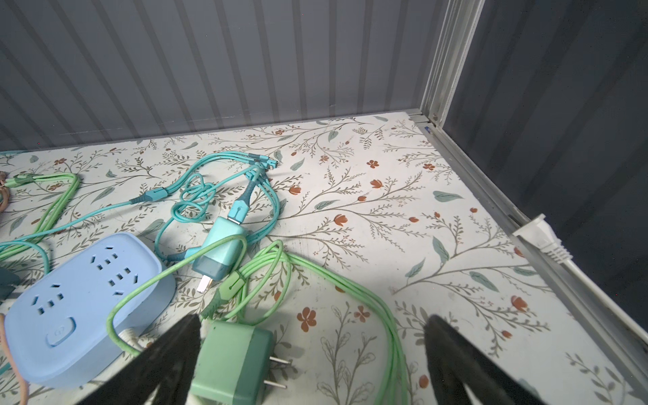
need distance the point at (56, 215) to the point at (193, 290)
A: 94.4 cm
B: 23.5 cm
C: 47.1 cm
B: 23.5 cm

need distance the point at (66, 382) to the point at (378, 367)
A: 10.3 cm
B: 22.0 cm
C: 4.8 cm
B: 22.0 cm

need distance the point at (496, 196) to the point at (250, 368)
A: 55.4 cm
B: 34.3 cm
B: 34.3 cm

Tell me which of the point at (56, 215) and the point at (250, 368) is more distant from the lens.
A: the point at (250, 368)
B: the point at (56, 215)
B: the point at (56, 215)

Camera-to-point at (193, 290) range?
A: 12.1 cm
B: 21.5 cm
B: 21.5 cm

Tell me the distance from the viewpoint to the point at (234, 311).
A: 17.6 cm
B: 31.6 cm
A: 17.6 cm

Along the viewing direction, how far away is the point at (66, 382)?
A: 15.8 cm
B: 9.3 cm
A: 15.8 cm

